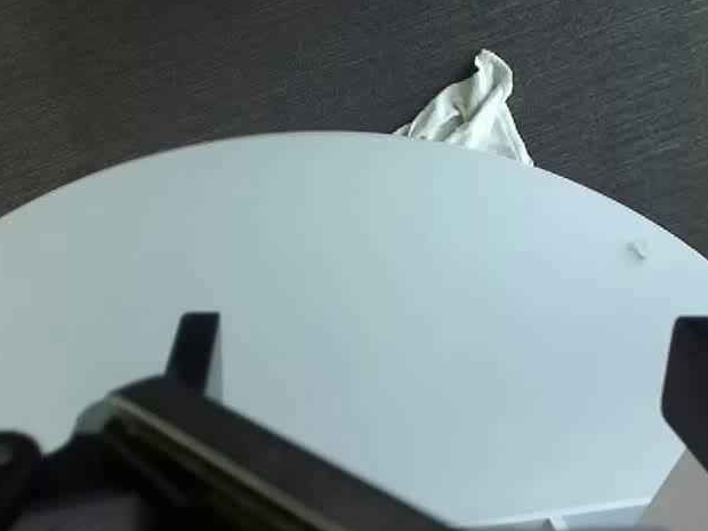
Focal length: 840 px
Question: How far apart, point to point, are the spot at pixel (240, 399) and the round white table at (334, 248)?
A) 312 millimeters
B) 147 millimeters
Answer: B)

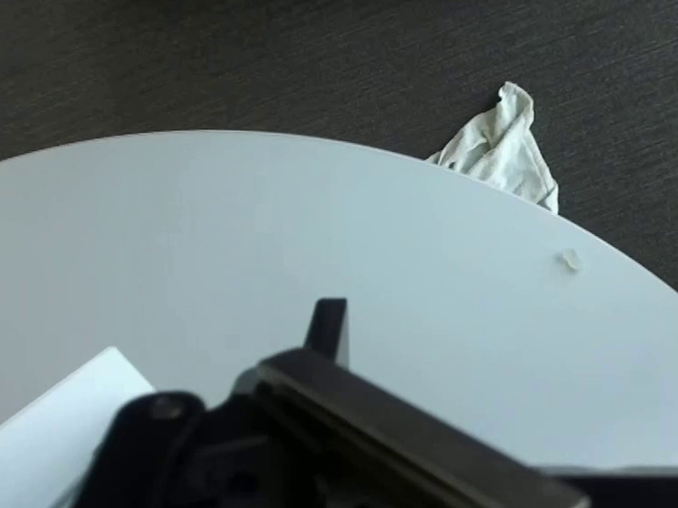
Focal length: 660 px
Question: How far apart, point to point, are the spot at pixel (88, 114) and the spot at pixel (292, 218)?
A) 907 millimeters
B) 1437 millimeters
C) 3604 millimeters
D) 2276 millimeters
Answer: A)

